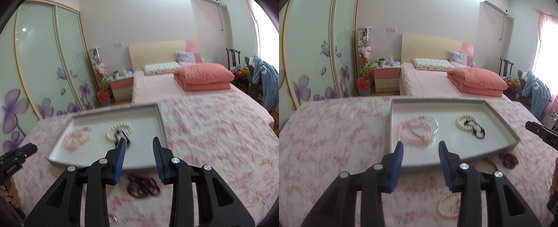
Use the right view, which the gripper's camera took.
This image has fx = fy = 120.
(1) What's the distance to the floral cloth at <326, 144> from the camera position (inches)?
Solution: 8.2
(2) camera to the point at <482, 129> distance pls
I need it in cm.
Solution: 28.6
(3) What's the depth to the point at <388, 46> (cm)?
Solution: 185.7
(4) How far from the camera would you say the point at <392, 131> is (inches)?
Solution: 10.0
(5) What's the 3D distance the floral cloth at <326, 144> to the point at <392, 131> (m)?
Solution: 0.172
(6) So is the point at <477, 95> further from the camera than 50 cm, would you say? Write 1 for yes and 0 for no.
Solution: 1
